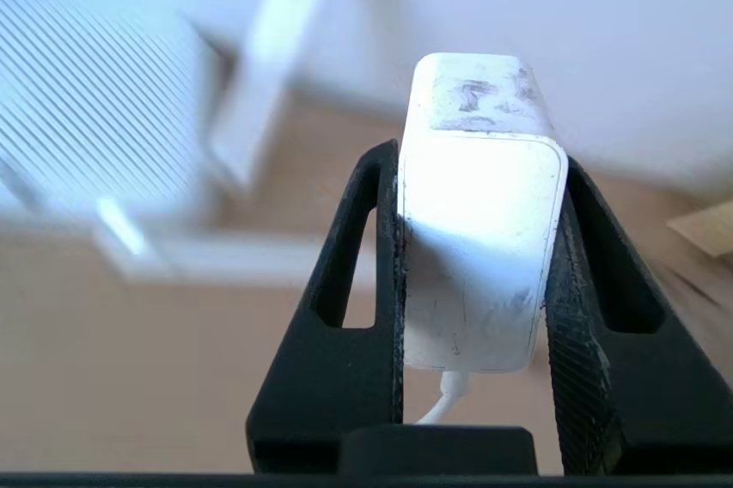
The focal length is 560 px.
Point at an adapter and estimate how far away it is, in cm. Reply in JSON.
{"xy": [477, 213], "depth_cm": 10.1}
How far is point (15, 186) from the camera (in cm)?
27.8
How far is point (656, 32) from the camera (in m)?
0.442
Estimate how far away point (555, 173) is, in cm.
9.6
